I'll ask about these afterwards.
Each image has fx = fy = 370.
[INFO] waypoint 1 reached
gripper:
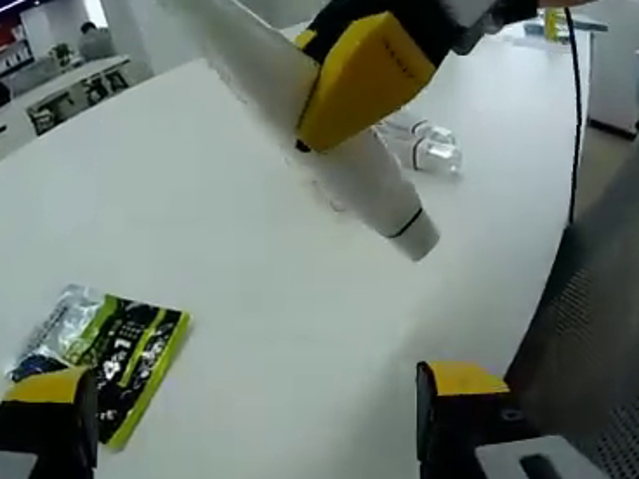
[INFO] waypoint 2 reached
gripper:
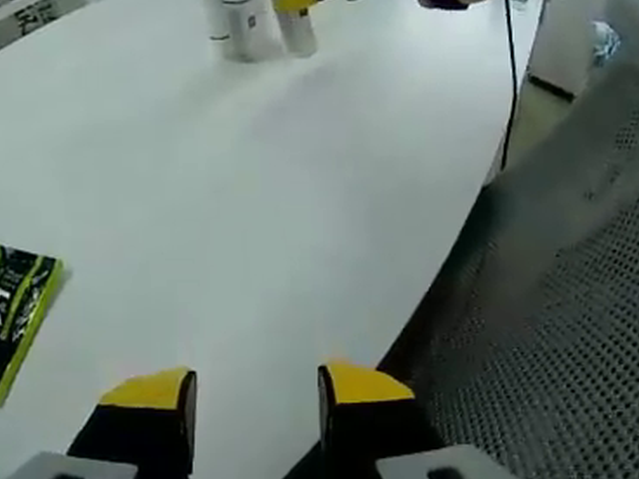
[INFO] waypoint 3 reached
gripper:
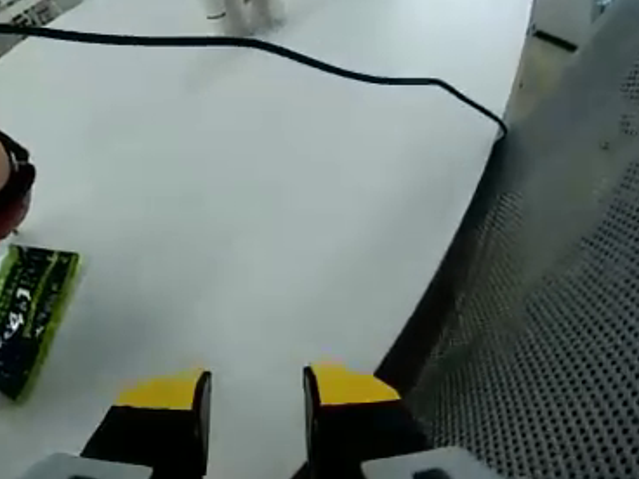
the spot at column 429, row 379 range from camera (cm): 16.8
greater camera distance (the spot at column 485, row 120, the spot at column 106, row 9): spot at column 106, row 9
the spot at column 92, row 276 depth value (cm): 21.2
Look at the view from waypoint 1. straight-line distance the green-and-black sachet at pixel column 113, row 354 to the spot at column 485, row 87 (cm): 61.1
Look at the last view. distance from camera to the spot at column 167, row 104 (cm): 31.9
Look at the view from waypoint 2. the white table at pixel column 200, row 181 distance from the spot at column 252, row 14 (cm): 23.4
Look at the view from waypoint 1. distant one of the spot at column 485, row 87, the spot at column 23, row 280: spot at column 485, row 87
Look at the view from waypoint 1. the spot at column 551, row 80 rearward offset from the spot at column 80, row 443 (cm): 45.3
